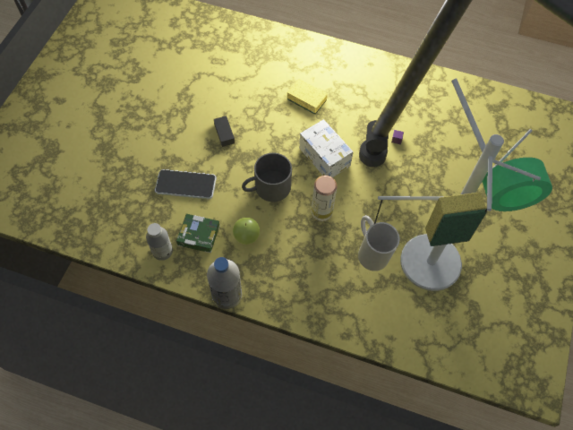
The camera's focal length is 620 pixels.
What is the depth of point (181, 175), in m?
1.585
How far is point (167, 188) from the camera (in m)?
1.565
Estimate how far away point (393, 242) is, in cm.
128.7
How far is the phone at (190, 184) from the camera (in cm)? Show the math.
True span: about 14.7 cm
Edge pixels: (156, 181), (214, 187)
Apparent span = sqrt((214 - 156)^2 + (187 - 181)^2) = 58 px
Depth = focal length * true span / apparent span = 620 * 14.7 / 58 = 157.1 cm
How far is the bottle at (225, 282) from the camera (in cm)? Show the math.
True span: about 6.4 cm
Edge pixels: (209, 286), (239, 280)
Apparent span = sqrt((239 - 209)^2 + (286 - 280)^2) = 31 px
Depth = focal length * true span / apparent span = 620 * 6.4 / 31 = 128.0 cm
